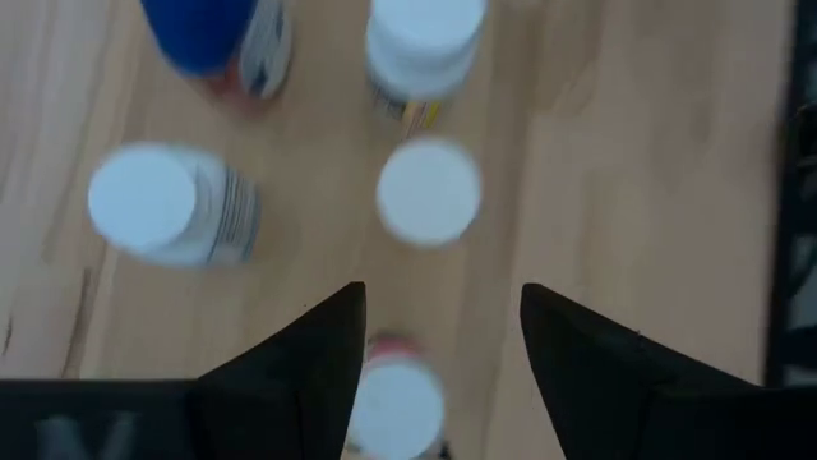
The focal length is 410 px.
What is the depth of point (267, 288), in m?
0.235
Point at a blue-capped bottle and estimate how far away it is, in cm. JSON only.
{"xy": [222, 37], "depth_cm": 16.6}
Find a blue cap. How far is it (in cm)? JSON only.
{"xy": [199, 26], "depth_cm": 15.9}
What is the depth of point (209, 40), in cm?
16.5
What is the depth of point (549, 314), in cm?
8.9
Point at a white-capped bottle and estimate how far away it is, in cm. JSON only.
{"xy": [421, 31], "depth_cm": 15.4}
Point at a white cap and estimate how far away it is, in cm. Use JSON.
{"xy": [429, 196], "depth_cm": 17.8}
